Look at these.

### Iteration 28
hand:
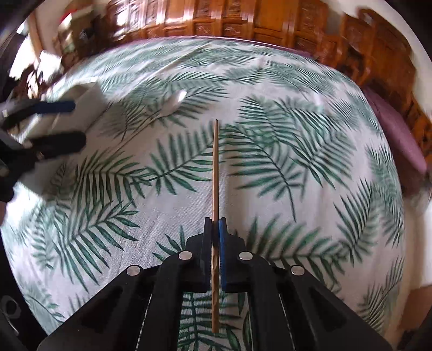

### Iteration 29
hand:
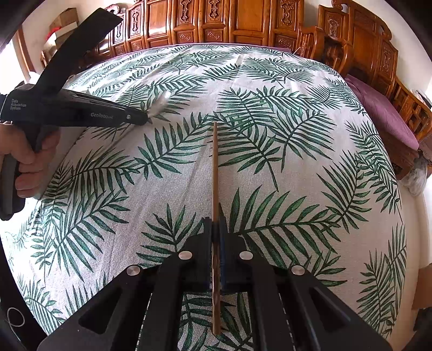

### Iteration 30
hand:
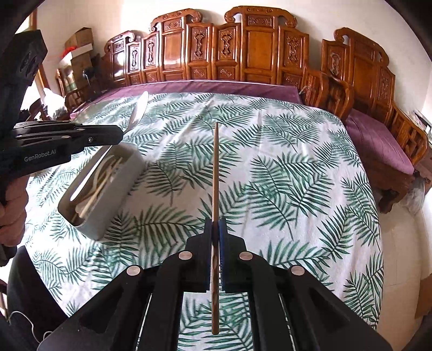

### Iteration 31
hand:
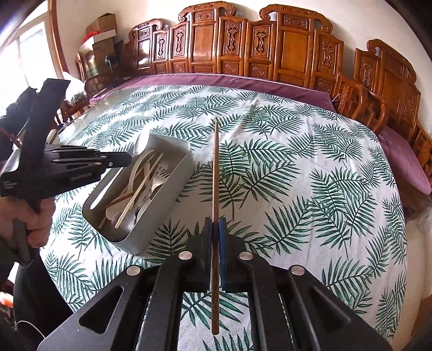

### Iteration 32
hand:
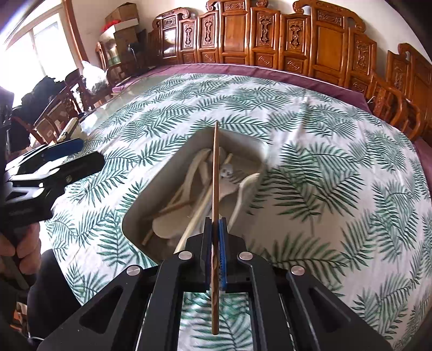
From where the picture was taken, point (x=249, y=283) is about 2.6 inches away.
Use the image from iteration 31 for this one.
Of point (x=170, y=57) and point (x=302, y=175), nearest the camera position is point (x=302, y=175).
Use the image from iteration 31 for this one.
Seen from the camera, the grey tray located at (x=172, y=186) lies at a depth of 10.0 inches.
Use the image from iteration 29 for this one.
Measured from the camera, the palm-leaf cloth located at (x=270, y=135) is 7.0 inches away.
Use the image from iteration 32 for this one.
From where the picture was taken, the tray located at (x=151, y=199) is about 8.5 inches away.
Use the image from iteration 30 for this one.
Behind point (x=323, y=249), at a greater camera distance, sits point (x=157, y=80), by 40.7 inches.
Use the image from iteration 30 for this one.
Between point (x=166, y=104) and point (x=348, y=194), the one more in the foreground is point (x=348, y=194).
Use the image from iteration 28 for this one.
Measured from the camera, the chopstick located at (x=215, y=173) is 5.9 inches away.
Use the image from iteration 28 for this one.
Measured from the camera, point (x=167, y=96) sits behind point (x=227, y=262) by 5.8 inches.
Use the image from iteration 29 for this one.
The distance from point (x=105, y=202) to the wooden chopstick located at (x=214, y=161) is 4.7 inches.
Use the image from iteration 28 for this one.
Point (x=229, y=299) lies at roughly 4.1 inches from the camera.
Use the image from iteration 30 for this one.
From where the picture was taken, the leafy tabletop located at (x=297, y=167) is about 12.5 inches away.
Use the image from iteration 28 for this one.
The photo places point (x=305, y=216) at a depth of 5.3 inches.
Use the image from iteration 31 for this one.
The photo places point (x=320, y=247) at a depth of 8.0 inches.
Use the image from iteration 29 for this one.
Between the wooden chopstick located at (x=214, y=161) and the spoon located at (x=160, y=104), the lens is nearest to the wooden chopstick.
